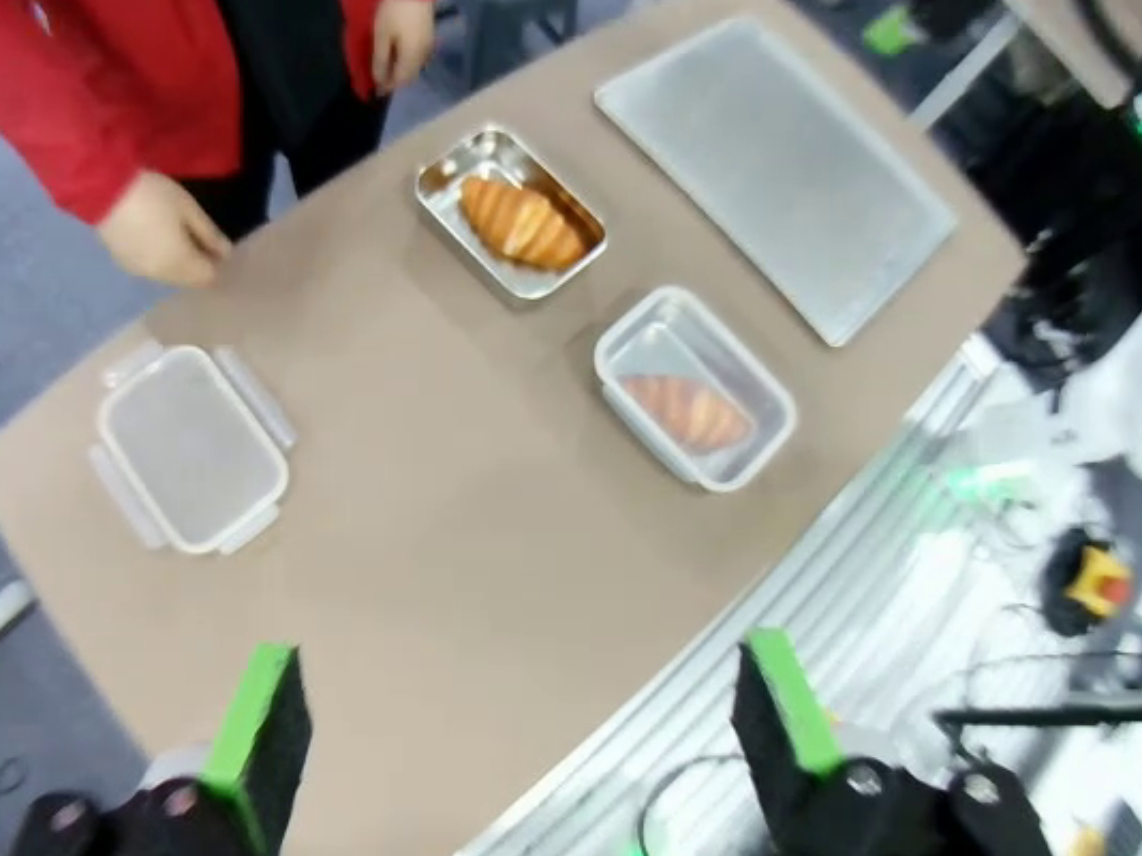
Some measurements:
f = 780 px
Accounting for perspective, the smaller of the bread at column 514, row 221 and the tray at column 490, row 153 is the bread.
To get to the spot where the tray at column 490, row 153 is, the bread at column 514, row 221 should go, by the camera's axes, 1.0 inches left, 3.4 inches up and 1.4 inches forward.
